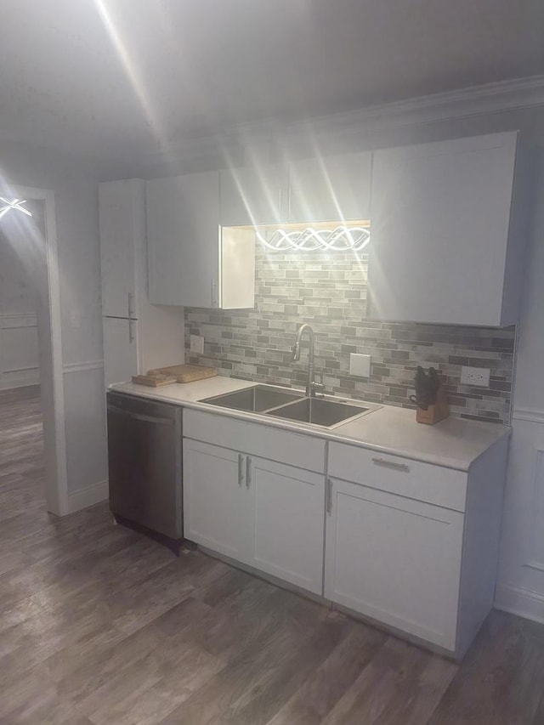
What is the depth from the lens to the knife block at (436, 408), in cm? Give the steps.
Edges: (417, 422), (447, 395)
Actual span across the view ~ 18.6 cm
Span in pixels = sqrt((447 - 417)**2 + (422 - 395)**2) = 40 px
Focal length ~ 540 px
Depth = focal length * actual span / span in pixels = 540 * 18.6 / 40 = 251.1 cm
